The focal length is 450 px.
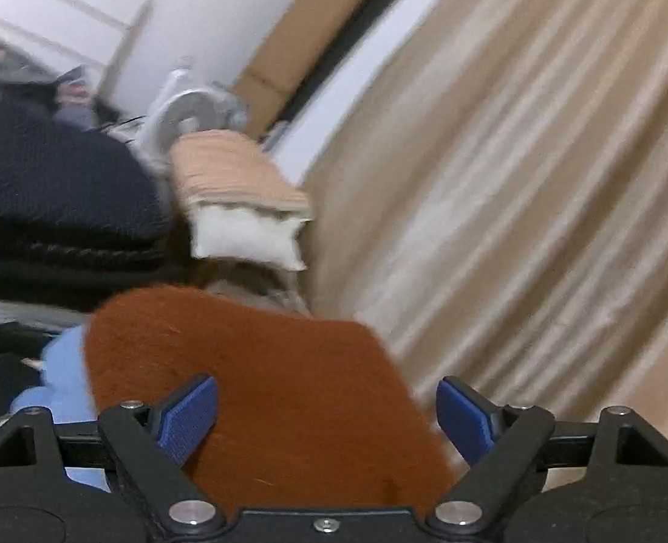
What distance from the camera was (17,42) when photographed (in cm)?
105.0

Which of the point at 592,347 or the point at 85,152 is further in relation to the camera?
the point at 592,347

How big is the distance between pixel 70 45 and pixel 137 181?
1.185 m

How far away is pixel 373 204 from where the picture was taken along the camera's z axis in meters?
1.217

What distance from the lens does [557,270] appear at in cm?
90.3

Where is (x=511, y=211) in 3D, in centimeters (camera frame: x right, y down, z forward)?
(38.8, -13.0, 94.3)

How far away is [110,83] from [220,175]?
0.624 meters

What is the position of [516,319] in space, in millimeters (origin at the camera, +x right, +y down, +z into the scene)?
(404, 106, 951)

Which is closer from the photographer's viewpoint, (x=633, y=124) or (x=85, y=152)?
(x=85, y=152)

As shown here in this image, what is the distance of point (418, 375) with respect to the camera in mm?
1063

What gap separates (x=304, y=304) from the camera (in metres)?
1.354

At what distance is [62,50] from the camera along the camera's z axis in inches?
46.26

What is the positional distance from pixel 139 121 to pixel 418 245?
3.727ft

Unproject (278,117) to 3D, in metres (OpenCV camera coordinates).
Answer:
(-0.193, -0.537, 1.526)

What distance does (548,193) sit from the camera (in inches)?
35.37

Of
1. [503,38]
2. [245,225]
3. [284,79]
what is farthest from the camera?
[284,79]

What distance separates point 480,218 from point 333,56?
84.6cm

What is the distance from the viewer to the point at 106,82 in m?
1.363

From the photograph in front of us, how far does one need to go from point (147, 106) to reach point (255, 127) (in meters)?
0.435

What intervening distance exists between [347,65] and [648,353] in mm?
1251

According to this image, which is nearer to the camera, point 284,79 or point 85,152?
point 85,152

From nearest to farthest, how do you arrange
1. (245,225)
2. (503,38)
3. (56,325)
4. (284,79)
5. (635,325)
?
1. (56,325)
2. (635,325)
3. (503,38)
4. (245,225)
5. (284,79)

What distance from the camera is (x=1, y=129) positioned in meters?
0.357
